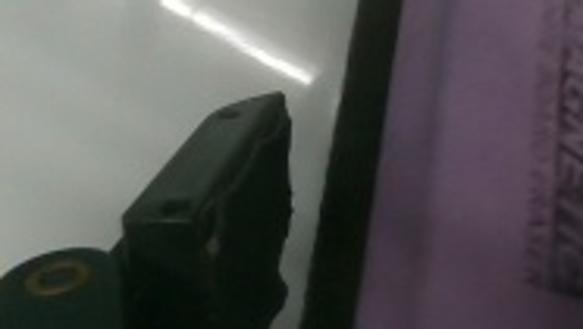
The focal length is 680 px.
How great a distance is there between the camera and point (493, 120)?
0.082m

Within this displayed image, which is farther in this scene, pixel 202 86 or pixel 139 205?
pixel 202 86

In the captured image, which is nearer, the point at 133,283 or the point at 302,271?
the point at 133,283

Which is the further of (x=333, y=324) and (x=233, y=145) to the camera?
(x=333, y=324)

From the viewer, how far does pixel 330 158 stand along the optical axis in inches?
4.82

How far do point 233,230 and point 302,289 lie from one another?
3.5 centimetres

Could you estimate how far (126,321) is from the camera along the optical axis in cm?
6.5

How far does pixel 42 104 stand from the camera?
13.5 cm

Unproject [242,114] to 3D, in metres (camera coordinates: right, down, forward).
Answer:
(-0.006, -0.007, 0.090)

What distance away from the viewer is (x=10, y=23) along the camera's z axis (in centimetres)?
14.0

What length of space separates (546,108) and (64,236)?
0.086m

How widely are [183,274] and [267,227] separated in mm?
17

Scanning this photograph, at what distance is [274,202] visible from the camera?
0.286 ft

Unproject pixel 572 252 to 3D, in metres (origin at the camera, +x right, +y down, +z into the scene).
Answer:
(0.034, 0.011, 0.080)

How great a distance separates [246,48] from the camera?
5.43 inches

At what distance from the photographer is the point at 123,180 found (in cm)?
13.0

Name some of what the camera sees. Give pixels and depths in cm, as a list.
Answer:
- purple eraser (534,205): 8.1 cm

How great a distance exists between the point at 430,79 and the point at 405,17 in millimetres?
12
